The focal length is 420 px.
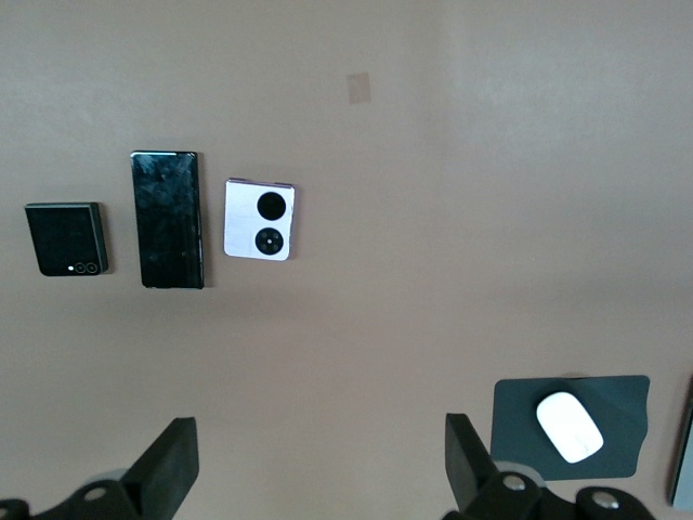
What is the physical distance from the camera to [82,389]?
0.54 m

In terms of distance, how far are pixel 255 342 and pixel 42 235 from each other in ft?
0.89

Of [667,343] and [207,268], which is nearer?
[207,268]

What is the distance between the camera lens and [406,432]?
56.3 cm

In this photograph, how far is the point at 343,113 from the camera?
45.4cm

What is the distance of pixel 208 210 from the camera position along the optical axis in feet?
1.58

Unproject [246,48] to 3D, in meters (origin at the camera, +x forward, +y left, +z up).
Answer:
(0.434, 0.108, 0.225)

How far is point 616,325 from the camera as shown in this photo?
0.53m

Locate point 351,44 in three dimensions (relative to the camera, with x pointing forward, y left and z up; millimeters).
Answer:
(435, -2, 229)

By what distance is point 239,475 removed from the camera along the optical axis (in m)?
0.58

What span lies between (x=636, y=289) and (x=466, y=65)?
0.34 metres

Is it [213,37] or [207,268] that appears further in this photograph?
[207,268]

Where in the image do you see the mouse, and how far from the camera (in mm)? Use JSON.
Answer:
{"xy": [571, 426], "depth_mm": 538}

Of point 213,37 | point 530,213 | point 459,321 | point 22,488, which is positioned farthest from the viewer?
point 22,488

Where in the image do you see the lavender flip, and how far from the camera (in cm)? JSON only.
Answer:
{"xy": [261, 220], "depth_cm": 47.4}

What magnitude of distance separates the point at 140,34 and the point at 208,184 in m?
0.16

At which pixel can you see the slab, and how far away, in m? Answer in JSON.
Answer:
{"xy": [168, 220], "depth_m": 0.471}

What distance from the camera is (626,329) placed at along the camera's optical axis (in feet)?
1.73

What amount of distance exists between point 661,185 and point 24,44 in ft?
2.32

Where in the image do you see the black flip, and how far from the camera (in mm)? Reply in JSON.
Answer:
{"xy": [65, 239], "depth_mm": 476}

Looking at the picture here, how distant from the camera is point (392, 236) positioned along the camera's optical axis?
0.49 m
